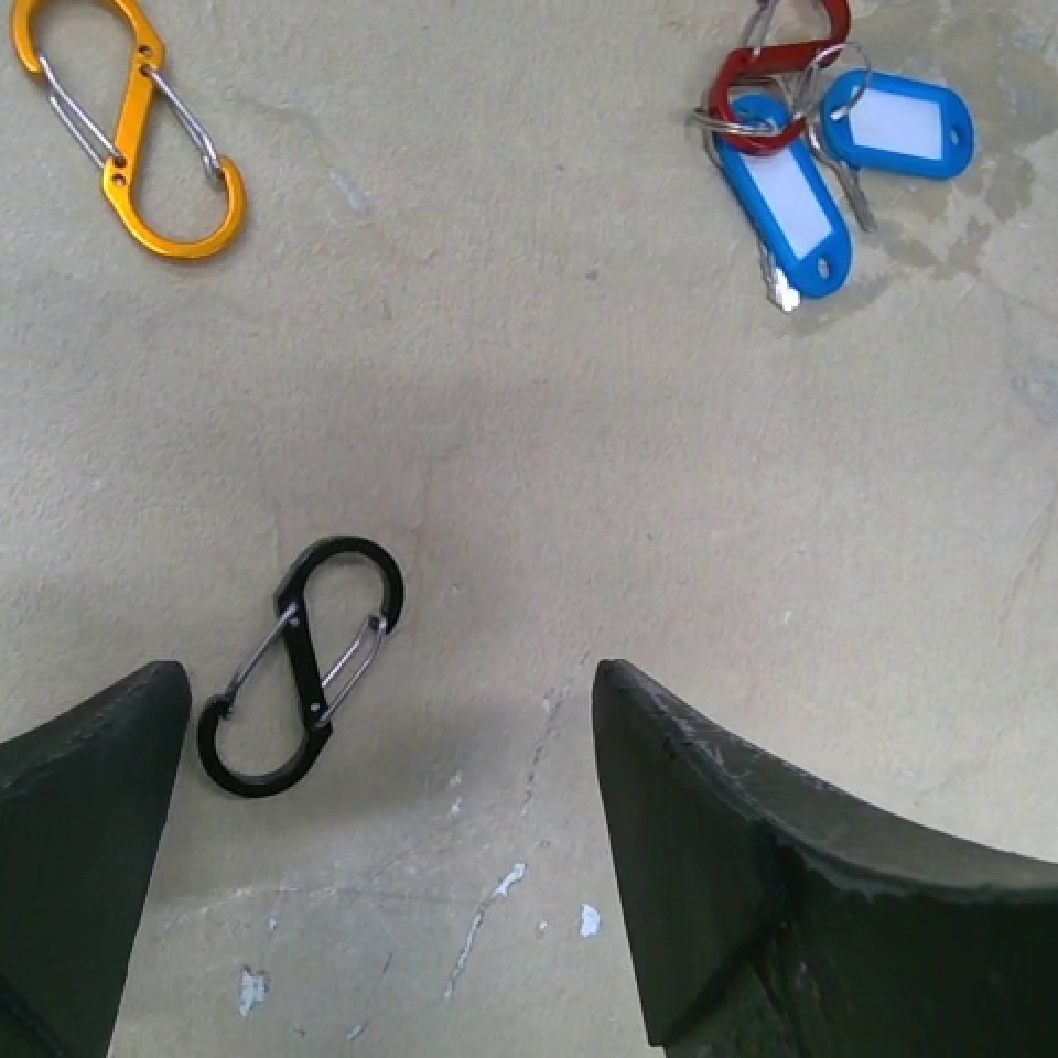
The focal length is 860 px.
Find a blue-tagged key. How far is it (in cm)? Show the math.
Location: (911, 126)
Edges: (891, 170), (905, 78)
Size in pixels = sqrt((905 - 891)^2 + (170 - 78)^2) = 93 px
Actual size: about 2.3 cm
Distance from the camera = focal length * actual size / size in pixels = 860 * 2.3 / 93 = 21.3 cm
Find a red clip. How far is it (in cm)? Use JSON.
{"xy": [748, 65], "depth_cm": 18.5}
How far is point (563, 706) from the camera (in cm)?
17.9
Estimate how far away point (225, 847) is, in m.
0.156
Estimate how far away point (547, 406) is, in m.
0.177
